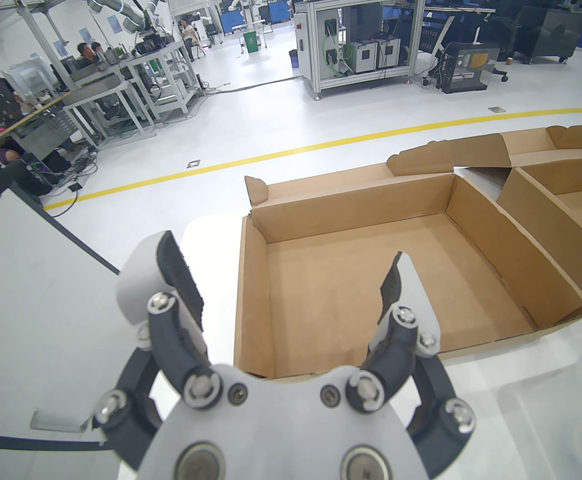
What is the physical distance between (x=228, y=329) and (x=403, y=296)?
0.818 ft

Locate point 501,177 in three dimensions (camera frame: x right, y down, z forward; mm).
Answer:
(391, -117, 363)

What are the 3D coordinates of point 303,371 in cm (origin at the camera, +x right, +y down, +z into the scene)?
(2.1, 14.0, 23.4)

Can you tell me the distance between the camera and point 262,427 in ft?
0.165

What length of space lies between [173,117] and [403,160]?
3.814 meters

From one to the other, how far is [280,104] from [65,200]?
277.9cm

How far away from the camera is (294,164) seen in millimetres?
1844

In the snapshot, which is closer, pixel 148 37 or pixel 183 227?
pixel 183 227

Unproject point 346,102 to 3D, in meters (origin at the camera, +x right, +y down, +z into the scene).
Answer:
(0.739, -1.658, 2.499)

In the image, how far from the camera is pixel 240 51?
5089mm

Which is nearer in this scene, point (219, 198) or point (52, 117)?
point (219, 198)

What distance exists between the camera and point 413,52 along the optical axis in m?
2.388

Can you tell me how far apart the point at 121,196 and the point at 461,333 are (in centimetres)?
263.2

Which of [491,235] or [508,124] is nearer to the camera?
[491,235]

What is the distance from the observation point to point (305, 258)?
1.092 feet

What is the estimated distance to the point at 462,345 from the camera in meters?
0.218

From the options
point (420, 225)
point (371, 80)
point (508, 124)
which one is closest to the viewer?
point (420, 225)

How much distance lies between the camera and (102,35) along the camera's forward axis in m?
3.877

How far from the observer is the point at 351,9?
2.375m

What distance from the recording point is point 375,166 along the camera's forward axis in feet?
1.783

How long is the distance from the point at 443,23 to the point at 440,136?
160.5cm

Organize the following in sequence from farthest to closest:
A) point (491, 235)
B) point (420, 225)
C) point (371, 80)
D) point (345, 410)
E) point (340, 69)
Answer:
1. point (371, 80)
2. point (340, 69)
3. point (420, 225)
4. point (491, 235)
5. point (345, 410)

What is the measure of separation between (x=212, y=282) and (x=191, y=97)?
4.405 m
